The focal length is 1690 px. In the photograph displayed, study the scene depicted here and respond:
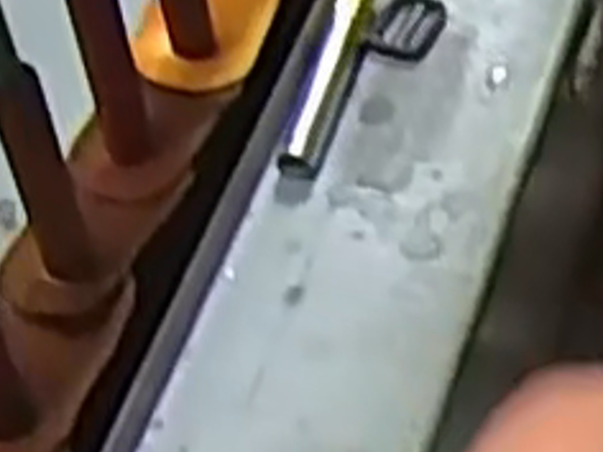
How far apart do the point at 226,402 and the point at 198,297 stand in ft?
0.14

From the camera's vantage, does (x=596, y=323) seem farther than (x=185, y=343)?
Yes

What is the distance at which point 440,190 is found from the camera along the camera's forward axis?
1.920 ft

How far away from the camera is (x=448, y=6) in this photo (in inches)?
25.40

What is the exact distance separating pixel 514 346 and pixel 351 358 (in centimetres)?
18.6

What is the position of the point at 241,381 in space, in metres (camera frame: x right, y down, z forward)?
(-0.020, 0.051, 0.552)

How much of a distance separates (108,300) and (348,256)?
86 mm

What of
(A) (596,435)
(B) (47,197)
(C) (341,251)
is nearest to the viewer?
(A) (596,435)

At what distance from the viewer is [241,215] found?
0.59 meters

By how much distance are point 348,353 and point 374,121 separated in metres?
0.10

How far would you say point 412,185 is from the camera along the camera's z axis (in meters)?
0.59

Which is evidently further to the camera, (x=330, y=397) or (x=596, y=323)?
(x=596, y=323)

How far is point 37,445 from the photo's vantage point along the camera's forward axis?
20.53 inches

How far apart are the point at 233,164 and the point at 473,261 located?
90mm

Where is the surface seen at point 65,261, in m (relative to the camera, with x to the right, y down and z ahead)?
(-0.073, 0.011, 0.535)

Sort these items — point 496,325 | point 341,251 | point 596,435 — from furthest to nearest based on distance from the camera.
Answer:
1. point 496,325
2. point 341,251
3. point 596,435

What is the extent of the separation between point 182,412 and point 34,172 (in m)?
0.09

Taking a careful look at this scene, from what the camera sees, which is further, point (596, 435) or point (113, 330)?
point (113, 330)

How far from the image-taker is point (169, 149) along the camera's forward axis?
22.88 inches

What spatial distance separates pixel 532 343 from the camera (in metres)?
0.72

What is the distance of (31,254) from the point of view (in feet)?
1.75

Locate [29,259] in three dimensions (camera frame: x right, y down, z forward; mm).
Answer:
(-84, 11, 535)

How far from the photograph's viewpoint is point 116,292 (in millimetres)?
544
